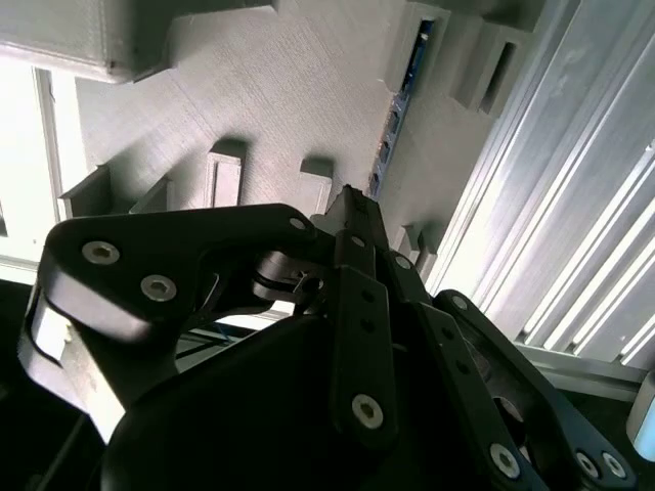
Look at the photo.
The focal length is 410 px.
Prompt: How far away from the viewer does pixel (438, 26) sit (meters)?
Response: 0.158 m

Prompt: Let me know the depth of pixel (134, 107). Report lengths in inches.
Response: 7.9 in

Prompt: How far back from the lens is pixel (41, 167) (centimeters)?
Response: 23.0 cm

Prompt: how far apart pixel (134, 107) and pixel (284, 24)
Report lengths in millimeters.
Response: 85 mm

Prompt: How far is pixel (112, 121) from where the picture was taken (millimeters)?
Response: 206 mm

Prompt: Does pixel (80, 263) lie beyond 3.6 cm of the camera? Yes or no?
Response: yes

